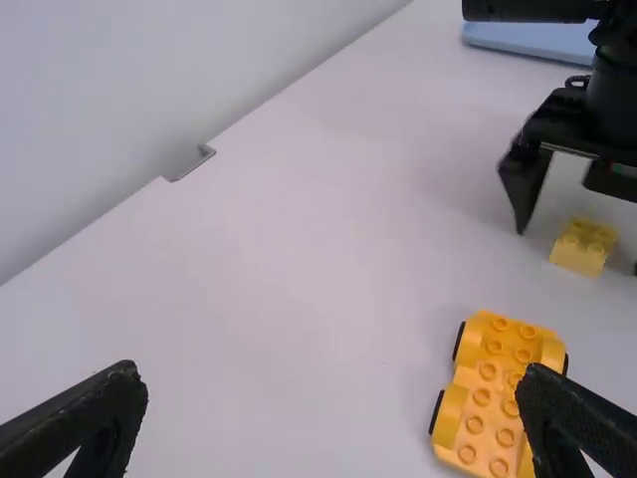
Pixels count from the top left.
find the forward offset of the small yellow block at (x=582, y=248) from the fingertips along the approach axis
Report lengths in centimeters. 16.9 cm
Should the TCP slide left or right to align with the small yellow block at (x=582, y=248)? right
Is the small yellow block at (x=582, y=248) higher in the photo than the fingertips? yes
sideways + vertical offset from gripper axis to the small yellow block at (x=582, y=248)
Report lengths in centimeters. 17.7 cm right and 4.9 cm down
